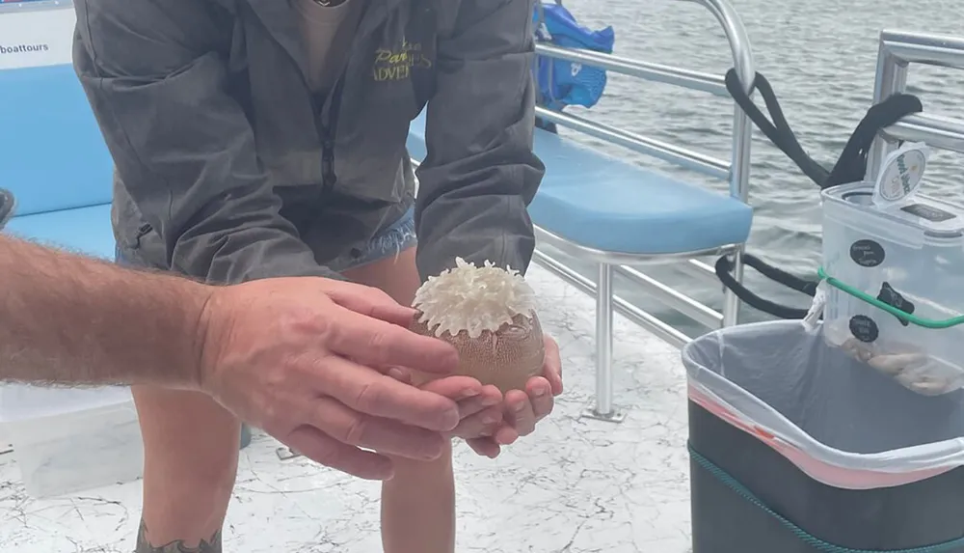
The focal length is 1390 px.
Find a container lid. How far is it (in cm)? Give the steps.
Location: (900, 174)
Endpoints: (878, 205), (923, 143)
Size in the image = √((923 - 878)² + (205 - 143)²) = 77 px
Actual size ≈ 11.1 cm
Distance from the camera = focal length × actual size / size in the image = 1390 × 11.1 / 77 = 200.4 cm
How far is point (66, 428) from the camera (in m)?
2.518
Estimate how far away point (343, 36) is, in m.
1.737
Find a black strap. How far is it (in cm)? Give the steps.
Location: (810, 169)
Endpoints: (750, 304), (897, 94)
Size in the image = √((897 - 750)² + (304 - 94)²) = 256 px
Actual size ≈ 43.5 cm
Distance from the camera = focal length × actual size / size in the image = 1390 × 43.5 / 256 = 236.2 cm
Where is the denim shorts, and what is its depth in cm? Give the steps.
Location: (366, 252)
Endpoints: (120, 263), (415, 240)
Size in the image = √((415 - 120)² + (263 - 240)²) = 296 px
Actual size ≈ 40.0 cm
Distance from the camera = focal length × actual size / size in the image = 1390 × 40.0 / 296 = 187.8 cm
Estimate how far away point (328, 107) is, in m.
1.725
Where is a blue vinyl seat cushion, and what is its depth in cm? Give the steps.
Location: (621, 202)
Endpoints: (407, 144), (745, 236)
Size in the image = √((745 - 407)² + (236 - 144)²) = 350 px
Actual size ≈ 65.1 cm
Distance from the camera = focal length × actual size / size in the image = 1390 × 65.1 / 350 = 258.5 cm
